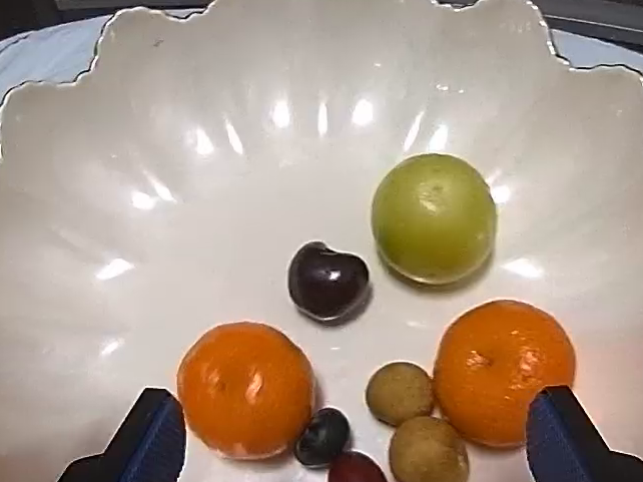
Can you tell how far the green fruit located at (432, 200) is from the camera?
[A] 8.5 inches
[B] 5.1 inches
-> [A]
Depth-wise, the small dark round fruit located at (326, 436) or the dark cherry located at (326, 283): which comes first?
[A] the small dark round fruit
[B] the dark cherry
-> [A]
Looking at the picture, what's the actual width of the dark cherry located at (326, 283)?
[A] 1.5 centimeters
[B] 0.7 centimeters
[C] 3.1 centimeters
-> [C]
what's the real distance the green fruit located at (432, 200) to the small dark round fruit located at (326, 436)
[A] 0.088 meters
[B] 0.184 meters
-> [A]
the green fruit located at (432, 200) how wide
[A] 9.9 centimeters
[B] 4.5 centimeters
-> [B]
